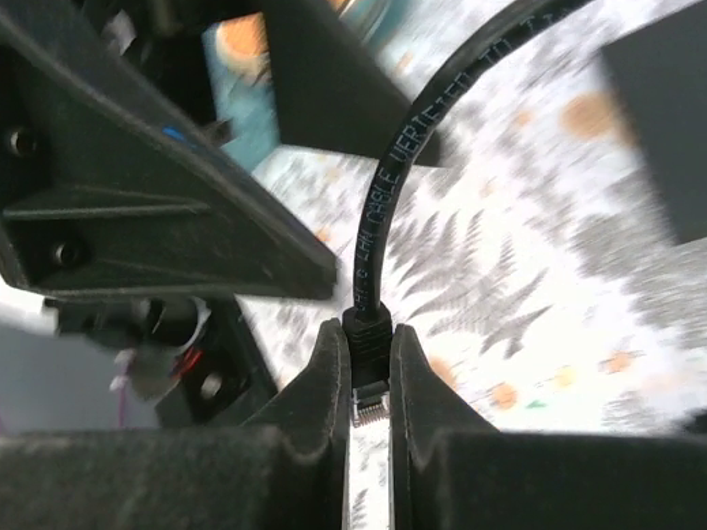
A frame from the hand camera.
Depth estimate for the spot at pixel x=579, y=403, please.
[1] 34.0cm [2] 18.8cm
1
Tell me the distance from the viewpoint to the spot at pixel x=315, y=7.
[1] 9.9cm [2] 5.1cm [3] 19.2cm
3
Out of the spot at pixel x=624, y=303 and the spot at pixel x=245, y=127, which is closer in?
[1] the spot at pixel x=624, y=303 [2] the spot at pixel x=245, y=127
1
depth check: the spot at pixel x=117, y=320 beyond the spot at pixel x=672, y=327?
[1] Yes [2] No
1
